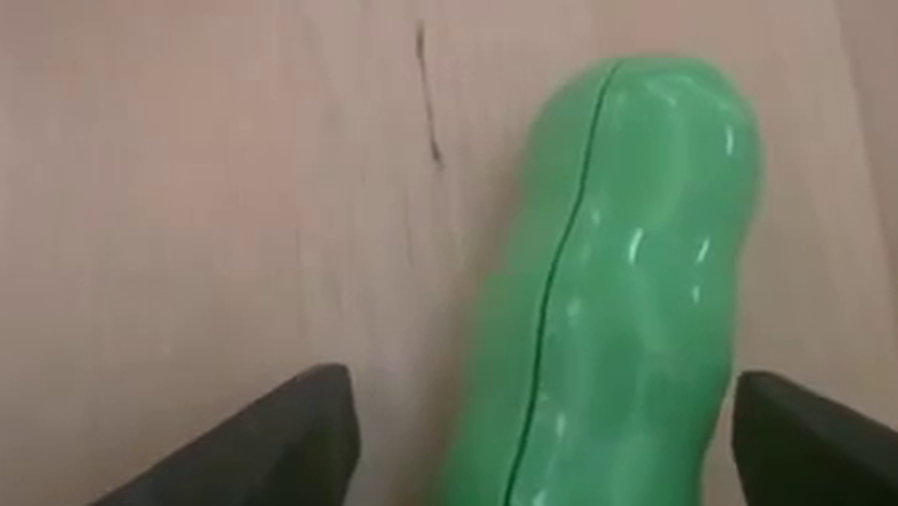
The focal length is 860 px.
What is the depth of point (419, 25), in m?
0.12
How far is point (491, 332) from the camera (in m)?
0.10
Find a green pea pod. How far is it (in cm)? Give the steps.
Location: (599, 372)
Edge pixels: (467, 391), (714, 422)
Size in pixels = sqrt((714 - 467)**2 + (422 - 391)**2) = 249 px
True size ~ 2.8 cm
Depth = focal length * true size / size in pixels = 860 * 2.8 / 249 = 9.7 cm
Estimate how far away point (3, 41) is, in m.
0.10
